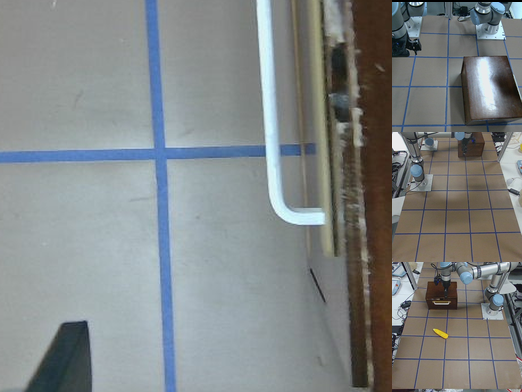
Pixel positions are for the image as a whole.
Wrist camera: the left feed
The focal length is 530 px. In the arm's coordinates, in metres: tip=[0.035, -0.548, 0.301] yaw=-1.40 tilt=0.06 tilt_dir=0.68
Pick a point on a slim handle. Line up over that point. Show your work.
Slim handle: at (269, 81)
Where the gripper would land: (233, 184)
Error right in the picture ≈ 0.019 m
Error up in the picture ≈ 0.083 m
Picture right, in the arm's axes = (cos(yaw), sin(yaw)) = (cos(-1.40), sin(-1.40)) = (0.170, -0.985)
Picture up, in the arm's axes = (-sin(yaw), cos(yaw)) = (0.985, 0.170)
Move = error right × picture right + error up × picture up = 0.019 × (0.170, -0.985) + 0.083 × (0.985, 0.170) = (0.085, -0.005) m
Target = tip + move = (0.035, -0.548) + (0.085, -0.005) = (0.120, -0.553) m
Distance to move = √(0.085² + (-0.005)²) = 0.085 m
Lined up to begin with (within 0.02 m)? 0.085 ≥ 0.02, so no
